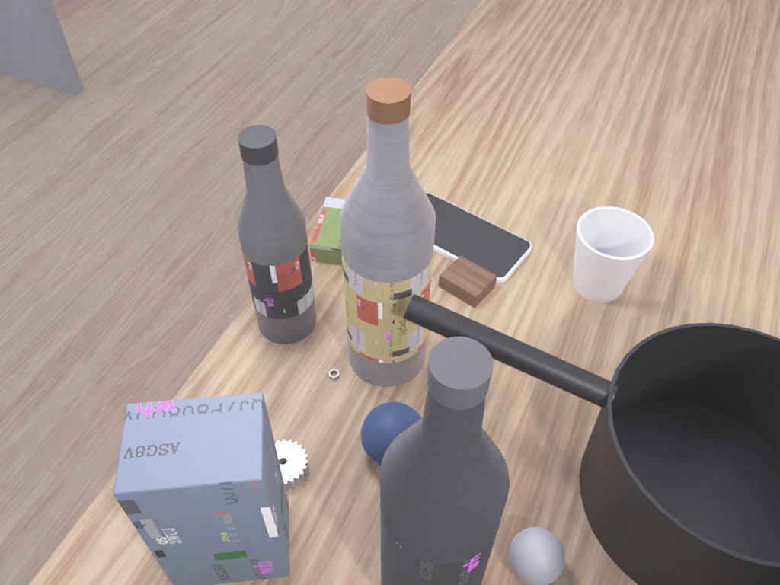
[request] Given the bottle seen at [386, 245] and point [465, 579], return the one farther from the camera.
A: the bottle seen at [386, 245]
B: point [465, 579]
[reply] A: the bottle seen at [386, 245]
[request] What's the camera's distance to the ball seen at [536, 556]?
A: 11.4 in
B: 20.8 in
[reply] B: 20.8 in
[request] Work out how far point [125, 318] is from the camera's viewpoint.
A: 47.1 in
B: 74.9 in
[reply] B: 74.9 in
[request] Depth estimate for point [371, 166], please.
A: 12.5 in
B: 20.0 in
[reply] B: 20.0 in
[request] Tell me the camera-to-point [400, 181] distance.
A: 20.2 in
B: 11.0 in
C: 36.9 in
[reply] A: 20.2 in
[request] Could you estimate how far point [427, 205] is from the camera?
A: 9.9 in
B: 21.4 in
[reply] B: 21.4 in
